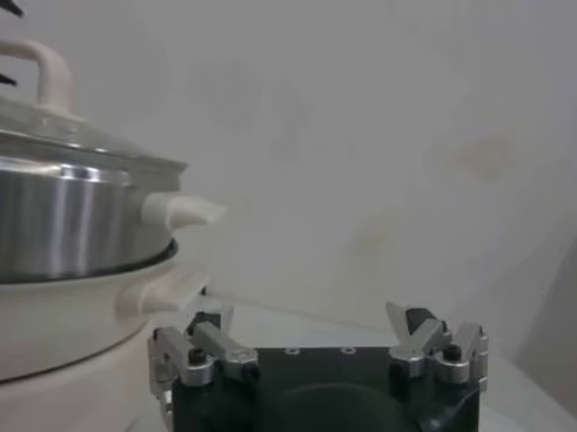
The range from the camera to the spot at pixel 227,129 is 65.6 centimeters.
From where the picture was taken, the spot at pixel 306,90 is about 63.9 centimeters away.
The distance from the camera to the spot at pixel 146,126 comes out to 66.4 centimeters.
